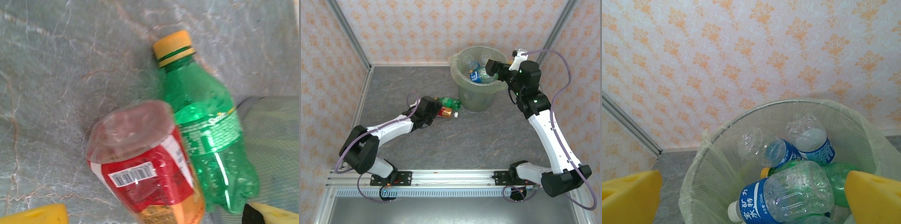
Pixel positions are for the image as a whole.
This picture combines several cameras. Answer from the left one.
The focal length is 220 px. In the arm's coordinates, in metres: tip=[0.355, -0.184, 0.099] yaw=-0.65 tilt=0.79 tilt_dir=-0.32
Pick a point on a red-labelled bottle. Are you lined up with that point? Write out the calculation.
Red-labelled bottle: at (145, 186)
Going straight down, the gripper lands at: (100, 182)
Error right in the image ~ 0.021 m
Error up in the image ~ -0.004 m
Image right, in the arm's axes = (cos(yaw), sin(yaw)) = (cos(-0.65), sin(-0.65)) = (0.796, -0.605)
Image up, in the arm's axes = (-sin(yaw), cos(yaw)) = (0.605, 0.796)
Move = error right * image right + error up * image up = 0.021 * (0.796, -0.605) + (-0.004) * (0.605, 0.796) = (0.014, -0.016) m
New position = tip + move = (0.355, -0.184) + (0.014, -0.016) = (0.369, -0.200) m
Length of the move = sqrt(0.014**2 + (-0.016)**2) = 0.021 m
Lined up (within 0.02 m)? 0.021 >= 0.02, so no
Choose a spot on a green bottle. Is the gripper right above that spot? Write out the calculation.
Green bottle: at (211, 138)
Going straight down, the gripper lands at: (100, 182)
Error right in the image ~ 0.087 m
Error up in the image ~ 0.013 m
Image right, in the arm's axes = (cos(yaw), sin(yaw)) = (cos(-0.65), sin(-0.65)) = (0.796, -0.605)
Image up, in the arm's axes = (-sin(yaw), cos(yaw)) = (0.605, 0.796)
Move = error right * image right + error up * image up = 0.087 * (0.796, -0.605) + 0.013 * (0.605, 0.796) = (0.077, -0.042) m
New position = tip + move = (0.355, -0.184) + (0.077, -0.042) = (0.432, -0.226) m
Length of the move = sqrt(0.077**2 + (-0.042)**2) = 0.088 m
Lined up (within 0.02 m)? 0.088 >= 0.02, so no
